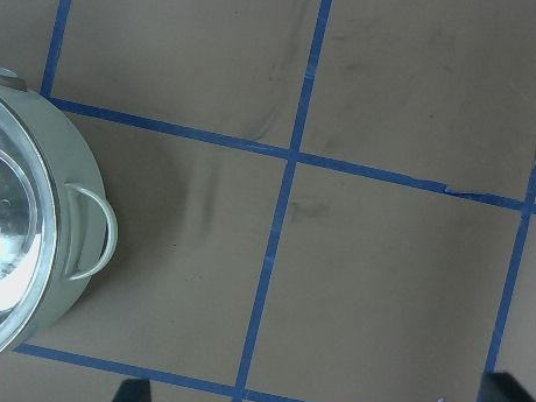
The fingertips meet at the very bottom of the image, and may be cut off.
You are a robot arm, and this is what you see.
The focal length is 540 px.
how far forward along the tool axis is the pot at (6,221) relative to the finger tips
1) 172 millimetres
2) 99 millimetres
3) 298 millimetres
3)
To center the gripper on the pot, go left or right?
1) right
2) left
2)
